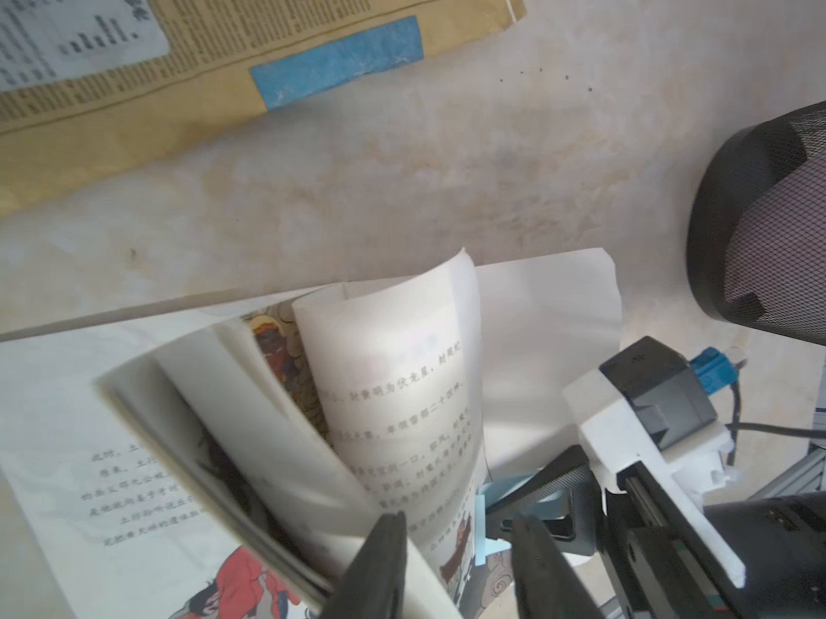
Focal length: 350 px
From the wrist camera view, how far is the light-blue sticky note seen at <501, 488> from the fingertips?
0.136 m, roughly.
From the wrist camera view, how far is the yellow booklet seen at <104, 134> from the fingertips?
0.192 m, roughly.
From the wrist camera view, how far is the curled page seen at <398, 386> from the fingertips?
0.057 m, roughly.
